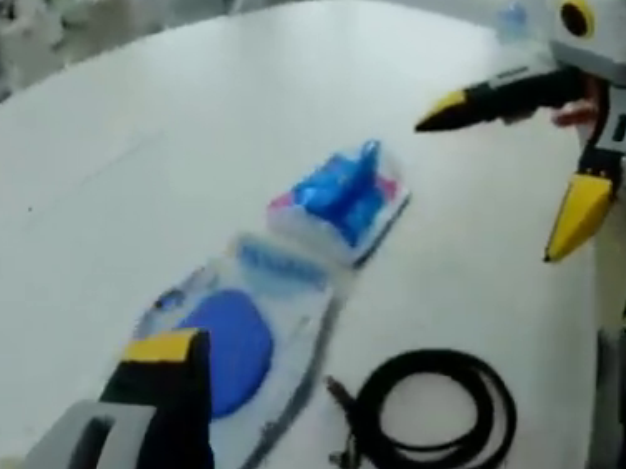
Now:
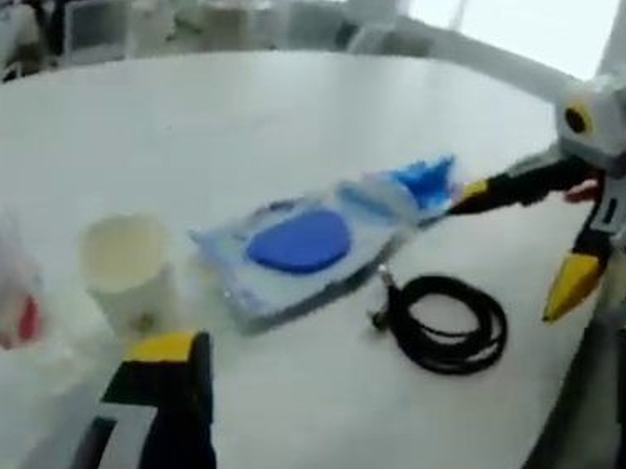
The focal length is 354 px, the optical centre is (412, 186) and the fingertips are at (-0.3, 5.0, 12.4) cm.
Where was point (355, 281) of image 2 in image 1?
[297, 404]
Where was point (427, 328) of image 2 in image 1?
[408, 447]
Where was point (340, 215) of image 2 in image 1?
[250, 295]
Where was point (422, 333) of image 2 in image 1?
[403, 456]
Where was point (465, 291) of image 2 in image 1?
[446, 361]
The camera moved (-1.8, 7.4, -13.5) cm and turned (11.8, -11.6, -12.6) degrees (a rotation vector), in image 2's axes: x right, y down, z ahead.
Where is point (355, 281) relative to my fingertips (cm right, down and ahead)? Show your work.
Same point in image 1: (297, 404)
Lens distortion: too large to triangulate
Estimated depth ~ 30.8 cm
Right of the camera ~ -5.1 cm
Down from the camera ~ 8.6 cm
From the fingertips = (right, down, depth) - fingertips = (-5.1, 8.6, 30.8) - (-0.3, 5.0, 12.4) = (-4.8, 3.6, 18.4) cm
Would closing now pinch that exact spot? no
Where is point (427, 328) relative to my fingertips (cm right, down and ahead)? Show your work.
Same point in image 1: (408, 447)
Lens distortion: too large to triangulate
Estimated depth ~ 26.7 cm
Right of the camera ~ 1.2 cm
Down from the camera ~ 11.3 cm
From the fingertips = (right, down, depth) - fingertips = (1.2, 11.3, 26.7) - (-0.3, 5.0, 12.4) = (1.5, 6.3, 14.3) cm
Would closing now pinch that exact spot? no
